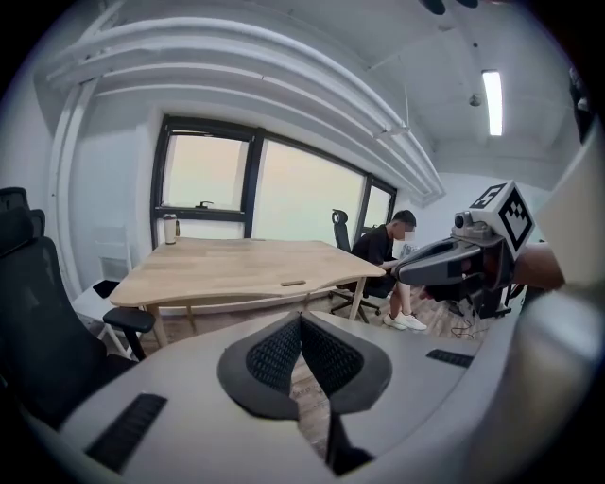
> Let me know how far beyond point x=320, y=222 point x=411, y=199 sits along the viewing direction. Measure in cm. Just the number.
47
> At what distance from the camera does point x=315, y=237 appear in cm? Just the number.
179
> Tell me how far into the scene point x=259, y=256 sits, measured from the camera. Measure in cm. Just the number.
79
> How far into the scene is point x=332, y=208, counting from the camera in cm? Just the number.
180
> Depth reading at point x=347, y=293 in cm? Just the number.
164
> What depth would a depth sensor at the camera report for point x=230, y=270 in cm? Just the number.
57
